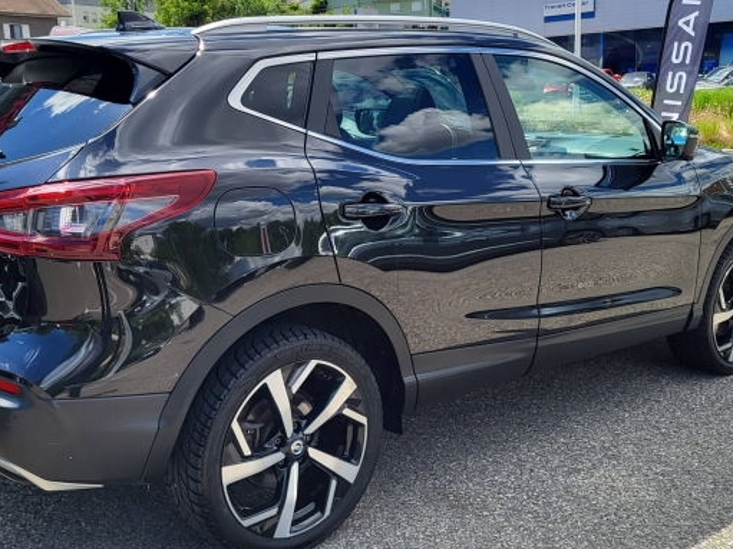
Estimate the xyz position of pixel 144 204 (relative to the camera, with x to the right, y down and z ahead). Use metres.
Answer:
(-0.61, -0.19, 2.46)

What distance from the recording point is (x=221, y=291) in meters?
2.58

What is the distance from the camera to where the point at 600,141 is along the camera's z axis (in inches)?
157

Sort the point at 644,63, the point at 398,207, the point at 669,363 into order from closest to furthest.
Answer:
the point at 398,207, the point at 669,363, the point at 644,63

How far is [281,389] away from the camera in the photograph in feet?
9.11

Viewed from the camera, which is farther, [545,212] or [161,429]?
[545,212]

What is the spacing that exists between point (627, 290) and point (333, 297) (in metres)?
1.65

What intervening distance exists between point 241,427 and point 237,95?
1.03 meters

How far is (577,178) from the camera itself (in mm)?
3671

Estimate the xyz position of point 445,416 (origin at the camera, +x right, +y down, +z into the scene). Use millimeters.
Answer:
(365, 658, 4175)

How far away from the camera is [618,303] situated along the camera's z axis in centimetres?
390

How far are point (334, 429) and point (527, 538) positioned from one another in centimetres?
75

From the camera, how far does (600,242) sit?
373cm

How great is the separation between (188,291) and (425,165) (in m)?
1.05

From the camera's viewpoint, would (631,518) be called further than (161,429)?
Yes

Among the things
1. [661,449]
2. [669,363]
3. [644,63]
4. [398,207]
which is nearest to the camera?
[398,207]

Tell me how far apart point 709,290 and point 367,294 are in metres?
2.21

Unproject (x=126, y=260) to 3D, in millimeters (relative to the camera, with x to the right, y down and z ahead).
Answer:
(-650, -39, 2432)

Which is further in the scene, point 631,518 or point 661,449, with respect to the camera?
point 661,449

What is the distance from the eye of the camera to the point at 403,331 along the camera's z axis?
3094 mm

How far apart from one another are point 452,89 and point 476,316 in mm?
858

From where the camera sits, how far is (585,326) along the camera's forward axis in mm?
3779

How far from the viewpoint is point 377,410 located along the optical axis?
305 centimetres
